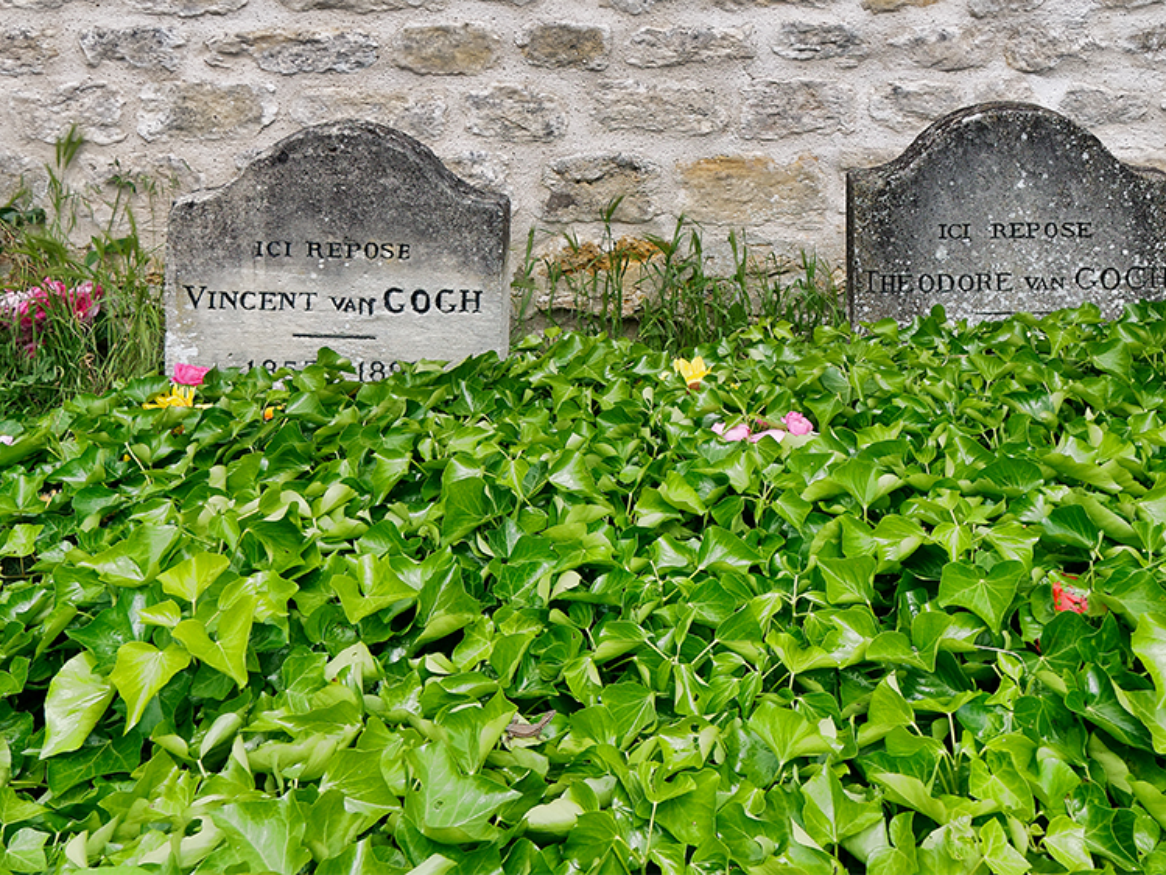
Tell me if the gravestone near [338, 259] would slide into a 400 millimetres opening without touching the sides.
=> No
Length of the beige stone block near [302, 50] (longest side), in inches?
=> 13.9 inches
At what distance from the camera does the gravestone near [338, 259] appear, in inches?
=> 98.0 inches
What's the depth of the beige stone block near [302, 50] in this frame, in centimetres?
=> 313.1 centimetres
